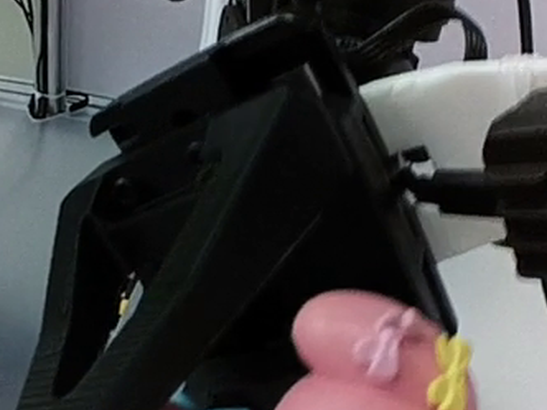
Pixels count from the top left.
Which lies at a shorter distance from the camera: the surface at x=445, y=160 or the surface at x=356, y=13?
(A) the surface at x=445, y=160
(B) the surface at x=356, y=13
(A) the surface at x=445, y=160

Which lies at a shorter distance from the camera: the surface at x=2, y=152 or the surface at x=374, y=354?
(A) the surface at x=374, y=354
(B) the surface at x=2, y=152
(A) the surface at x=374, y=354

Camera-to-surface at x=20, y=116 range?
(A) 672 mm
(B) 324 mm
(A) 672 mm

What is the distance between the camera and the surface at x=503, y=260?
(A) 361 mm
(B) 2036 mm
(C) 642 mm
(D) 1143 mm
(C) 642 mm

Let me check the distance from the surface at x=434, y=51 to the surface at x=356, y=13.
(A) 463 mm
(B) 316 mm
(A) 463 mm

